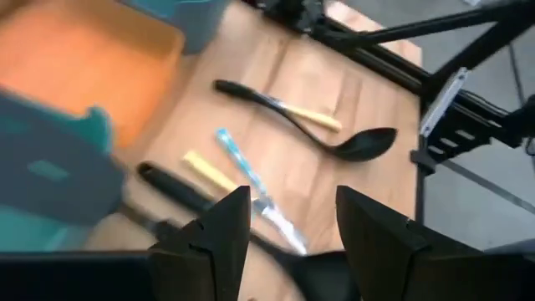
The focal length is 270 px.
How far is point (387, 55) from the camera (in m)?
0.629
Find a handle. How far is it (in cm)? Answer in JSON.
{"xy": [316, 117], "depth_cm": 49.4}
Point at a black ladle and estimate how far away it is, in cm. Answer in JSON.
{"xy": [370, 142], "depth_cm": 45.1}
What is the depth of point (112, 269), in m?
0.035
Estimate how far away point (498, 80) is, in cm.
257.7
